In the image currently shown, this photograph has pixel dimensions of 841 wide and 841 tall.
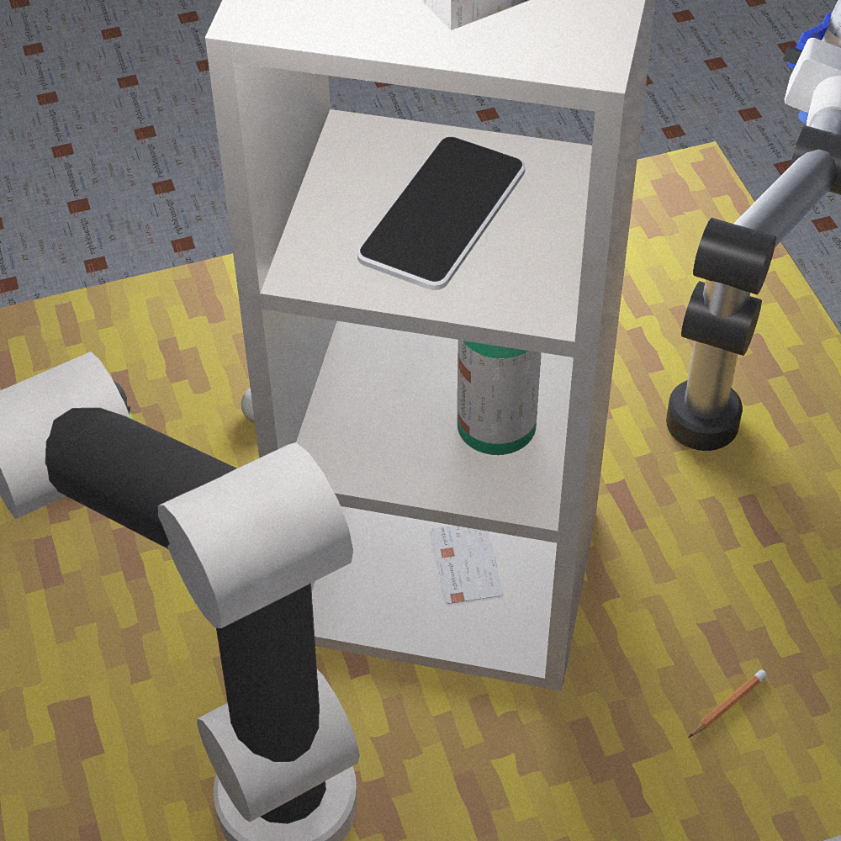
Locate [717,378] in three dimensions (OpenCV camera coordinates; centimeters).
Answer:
(28.4, -4.0, 166.7)

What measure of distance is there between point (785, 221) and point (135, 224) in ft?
5.363

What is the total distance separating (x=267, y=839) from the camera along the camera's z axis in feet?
4.700

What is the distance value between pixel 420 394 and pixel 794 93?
0.617 metres

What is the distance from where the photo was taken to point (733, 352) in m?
1.631

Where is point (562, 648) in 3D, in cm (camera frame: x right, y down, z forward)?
(12.2, 19.7, 150.6)

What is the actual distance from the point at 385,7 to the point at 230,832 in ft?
2.318

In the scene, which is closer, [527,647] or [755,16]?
[527,647]

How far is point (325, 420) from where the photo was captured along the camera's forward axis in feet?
4.765

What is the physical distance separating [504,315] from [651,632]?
48.6 centimetres

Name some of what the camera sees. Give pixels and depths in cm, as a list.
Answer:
- pencil (730, 701): 154.2 cm
- phone (441, 213): 127.7 cm

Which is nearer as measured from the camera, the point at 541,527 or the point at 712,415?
the point at 541,527

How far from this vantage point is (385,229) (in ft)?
4.157

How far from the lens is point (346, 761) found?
139.2 cm

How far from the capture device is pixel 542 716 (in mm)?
1544

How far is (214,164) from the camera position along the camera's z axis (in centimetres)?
310.4

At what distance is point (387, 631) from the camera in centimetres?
158.2

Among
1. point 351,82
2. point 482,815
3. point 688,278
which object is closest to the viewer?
point 482,815
